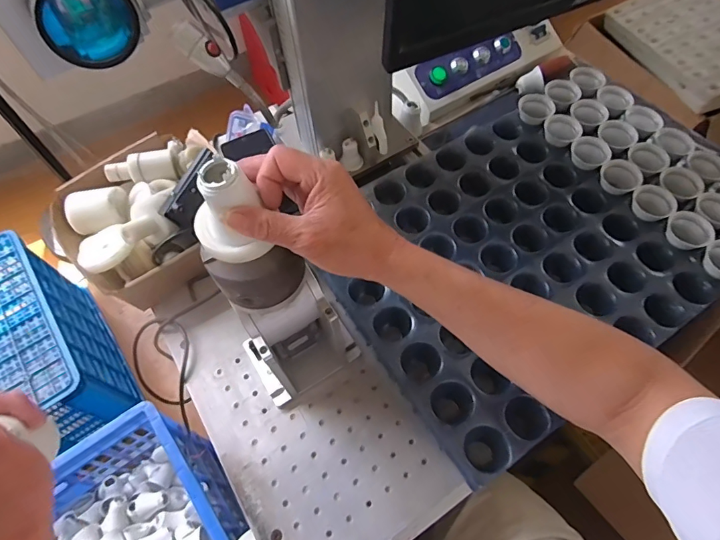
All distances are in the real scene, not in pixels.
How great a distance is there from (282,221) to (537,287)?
0.35m

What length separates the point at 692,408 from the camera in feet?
0.97

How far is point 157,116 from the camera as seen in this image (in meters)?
1.60

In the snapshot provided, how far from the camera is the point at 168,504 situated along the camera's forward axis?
94.5 centimetres

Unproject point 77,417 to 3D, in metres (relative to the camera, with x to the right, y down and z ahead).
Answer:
(-0.701, 0.367, 1.109)

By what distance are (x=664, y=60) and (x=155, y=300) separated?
1.84 meters

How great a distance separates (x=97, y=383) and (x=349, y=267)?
3.683ft

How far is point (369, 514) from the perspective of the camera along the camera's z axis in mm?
469

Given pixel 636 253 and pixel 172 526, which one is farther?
pixel 172 526

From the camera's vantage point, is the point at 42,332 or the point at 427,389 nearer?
the point at 427,389

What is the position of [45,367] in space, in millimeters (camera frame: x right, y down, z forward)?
(-769, 238, 1097)

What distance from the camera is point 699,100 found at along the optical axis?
4.636 feet

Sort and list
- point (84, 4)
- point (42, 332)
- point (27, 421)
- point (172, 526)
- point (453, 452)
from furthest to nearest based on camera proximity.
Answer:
1. point (42, 332)
2. point (172, 526)
3. point (84, 4)
4. point (453, 452)
5. point (27, 421)

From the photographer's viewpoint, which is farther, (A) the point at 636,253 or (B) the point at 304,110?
(B) the point at 304,110

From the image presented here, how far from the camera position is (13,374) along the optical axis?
108.1 cm

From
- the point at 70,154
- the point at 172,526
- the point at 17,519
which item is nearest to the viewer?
the point at 17,519

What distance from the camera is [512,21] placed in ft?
1.74

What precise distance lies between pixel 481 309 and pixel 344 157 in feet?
1.24

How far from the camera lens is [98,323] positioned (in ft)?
4.74

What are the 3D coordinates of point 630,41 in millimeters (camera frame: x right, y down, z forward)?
(1006, -846, 1602)

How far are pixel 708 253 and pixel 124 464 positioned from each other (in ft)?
3.96

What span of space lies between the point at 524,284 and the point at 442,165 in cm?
20.9

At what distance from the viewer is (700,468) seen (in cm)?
26.7
